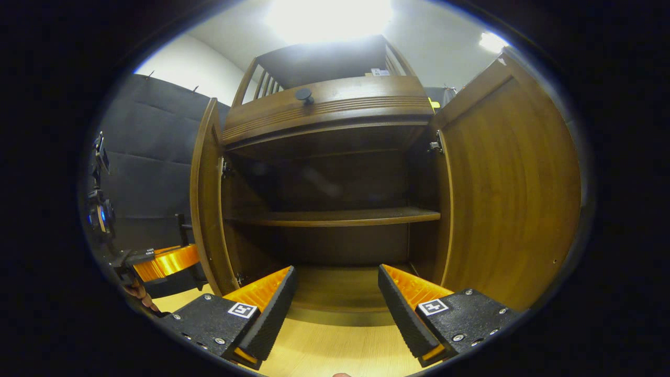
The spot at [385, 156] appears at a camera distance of 64.3cm.
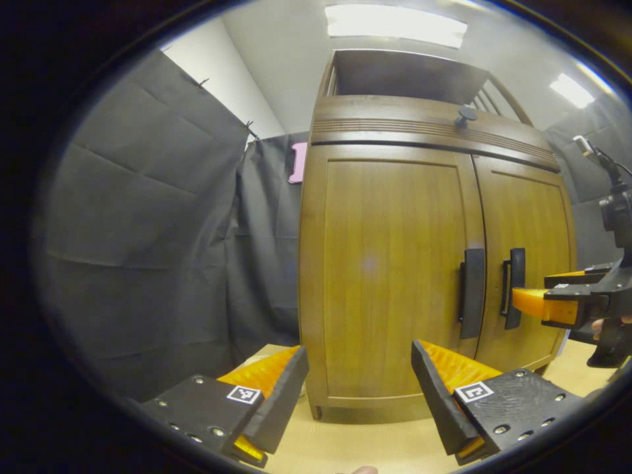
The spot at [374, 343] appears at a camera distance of 23.1cm.
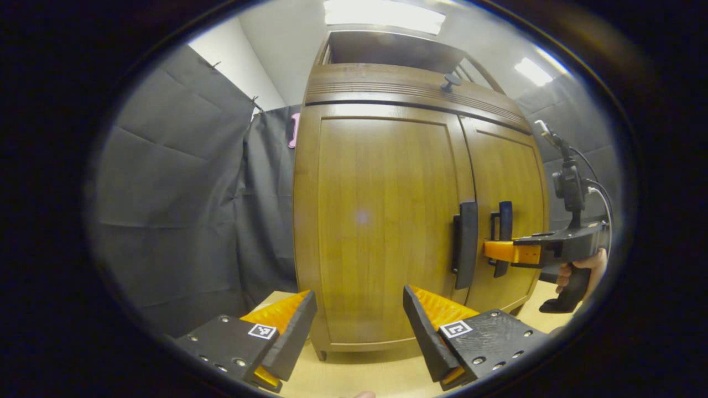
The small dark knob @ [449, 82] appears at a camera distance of 19.6cm.
